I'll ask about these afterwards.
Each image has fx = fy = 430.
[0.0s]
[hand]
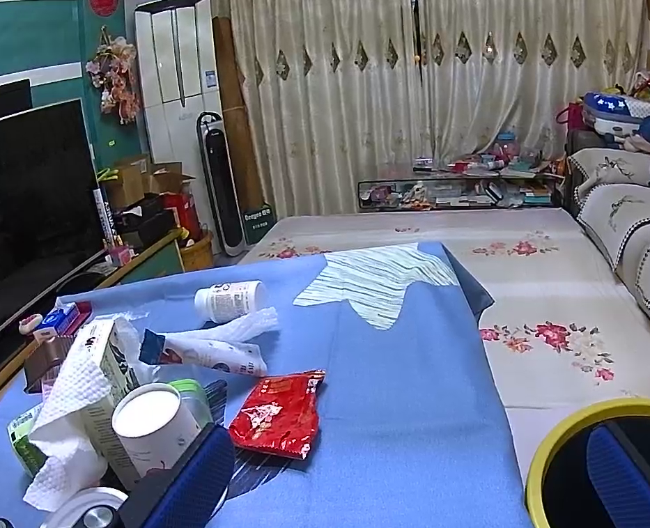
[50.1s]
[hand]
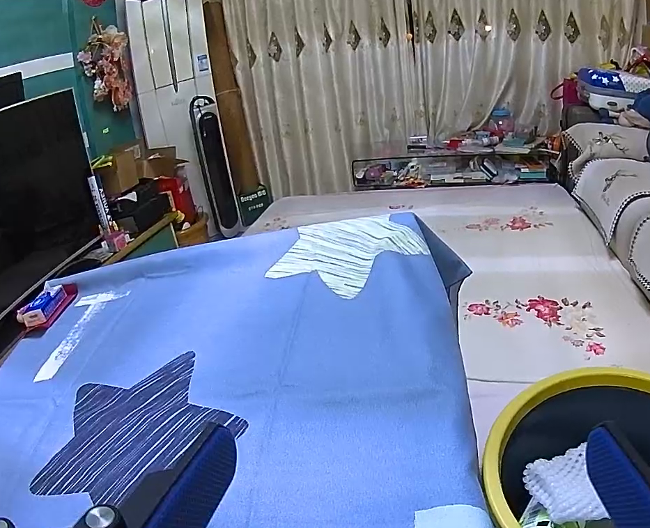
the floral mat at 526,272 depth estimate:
5ft.
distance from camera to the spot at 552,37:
7ft.
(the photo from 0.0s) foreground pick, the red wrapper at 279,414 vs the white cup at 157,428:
The white cup.
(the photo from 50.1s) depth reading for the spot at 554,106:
8ft.
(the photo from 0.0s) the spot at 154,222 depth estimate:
7ft.
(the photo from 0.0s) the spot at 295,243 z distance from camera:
8ft.
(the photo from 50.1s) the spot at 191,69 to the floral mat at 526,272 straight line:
8ft.
